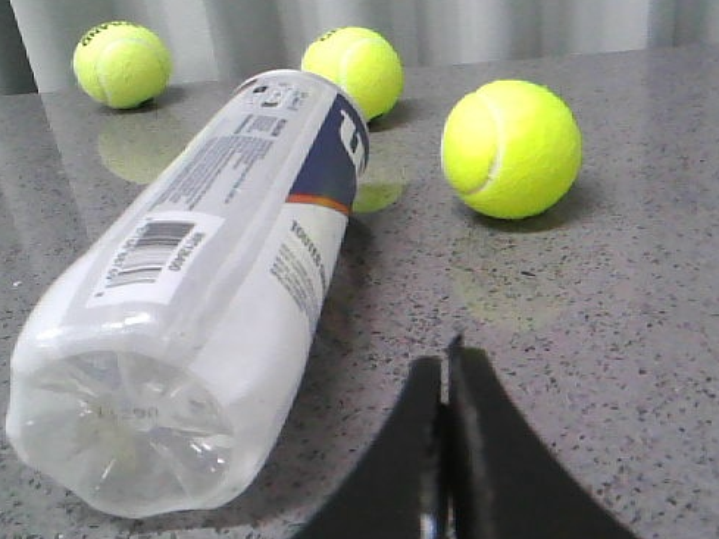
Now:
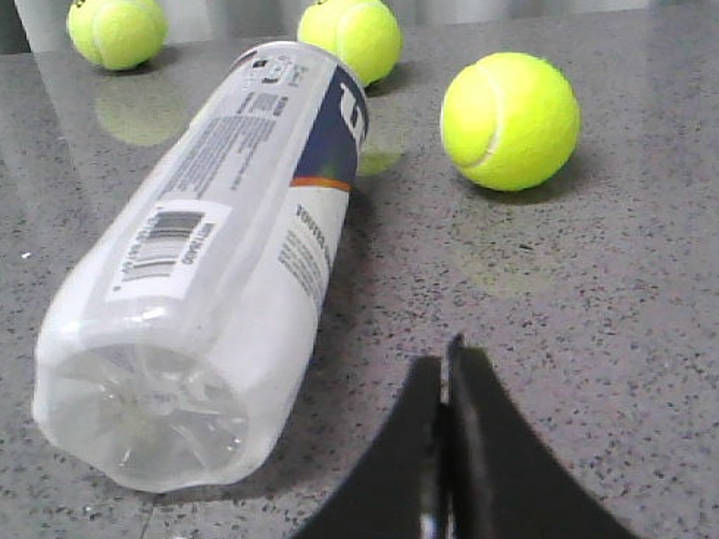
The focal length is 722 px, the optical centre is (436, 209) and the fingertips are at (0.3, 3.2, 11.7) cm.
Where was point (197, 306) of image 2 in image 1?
[182, 312]
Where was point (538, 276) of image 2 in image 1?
[541, 302]
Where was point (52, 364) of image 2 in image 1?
[27, 373]
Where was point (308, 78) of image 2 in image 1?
[307, 103]
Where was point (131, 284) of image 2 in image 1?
[114, 290]
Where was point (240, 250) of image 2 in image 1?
[230, 259]
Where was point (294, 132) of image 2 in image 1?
[292, 152]
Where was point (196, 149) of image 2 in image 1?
[191, 165]
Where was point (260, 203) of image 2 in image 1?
[254, 216]
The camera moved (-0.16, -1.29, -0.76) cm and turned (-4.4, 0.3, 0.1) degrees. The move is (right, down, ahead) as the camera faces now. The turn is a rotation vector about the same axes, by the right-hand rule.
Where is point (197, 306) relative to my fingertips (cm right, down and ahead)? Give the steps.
Same point in image 1: (182, 312)
Lens distortion: small
Corrected for the turn = (182, 312) rotated by (4.4, -0.3, -0.1) degrees = (180, 257)
Shift in y = 257 − 306 = -49 px
Pixels from centre = 257 − 209 = 48 px
Depth = (focal length × move down − pixels from centre × move ahead) ÷ shift = (722 × (-1.29) − 48 × (-0.76)) ÷ (-49) = (-931.38 − (-36.48)) ÷ (-49) = -894.9 ÷ (-49) = 18.3 cm
Right of the camera = (x − centre x) × depth ÷ focal length = (197 − 436) × 18.3 ÷ 722 = -6.1 cm
Down from the camera = (y − centre y) × depth ÷ focal length = (306 − 209) × 18.3 ÷ 722 = 2.5 cm
From the fingertips = (right, down, depth) − fingertips = (-6.1, 2.5, 18.3) − (0.3, 3.2, 11.7) = (-6.4, -0.7, 6.6) cm
Between the fingers? no
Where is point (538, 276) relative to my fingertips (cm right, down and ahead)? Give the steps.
Same point in image 1: (541, 302)
Lens distortion: small
Corrected for the turn = (541, 302) rotated by (4.4, -0.3, -0.1) degrees = (537, 246)
Shift in y = 246 − 276 = -30 px
Pixels from centre = 246 − 209 = 37 px
Depth = (focal length × move down − pixels from centre × move ahead) ÷ shift = (722 × (-1.29) − 37 × (-0.76)) ÷ (-30) = (-931.38 − (-28.12)) ÷ (-30) = -903.26 ÷ (-30) = 30.1 cm
Right of the camera = (x − centre x) × depth ÷ focal length = (538 − 436) × 30.1 ÷ 722 = 4.3 cm
Down from the camera = (y − centre y) × depth ÷ focal length = (276 − 209) × 30.1 ÷ 722 = 2.8 cm
From the fingertips = (right, down, depth) − fingertips = (4.3, 2.8, 30.1) − (0.3, 3.2, 11.7) = (4.0, -0.4, 18.4) cm
Between the fingers? no
